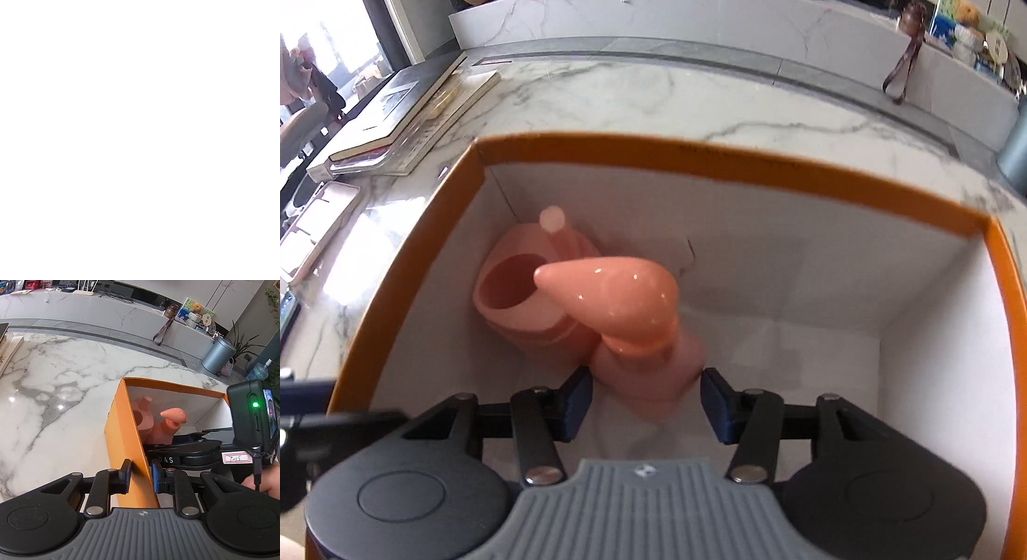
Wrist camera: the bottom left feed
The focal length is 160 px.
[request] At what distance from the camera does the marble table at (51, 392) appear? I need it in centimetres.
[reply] 28.8 centimeters
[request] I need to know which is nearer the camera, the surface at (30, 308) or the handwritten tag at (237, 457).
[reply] The handwritten tag at (237, 457)
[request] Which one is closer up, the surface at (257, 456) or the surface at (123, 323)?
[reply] The surface at (257, 456)
